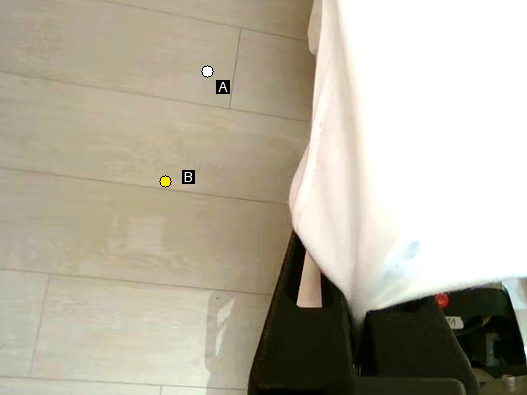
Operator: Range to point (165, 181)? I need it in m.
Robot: 0.892 m
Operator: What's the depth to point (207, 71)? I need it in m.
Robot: 0.918 m
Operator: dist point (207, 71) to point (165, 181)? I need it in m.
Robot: 0.262 m
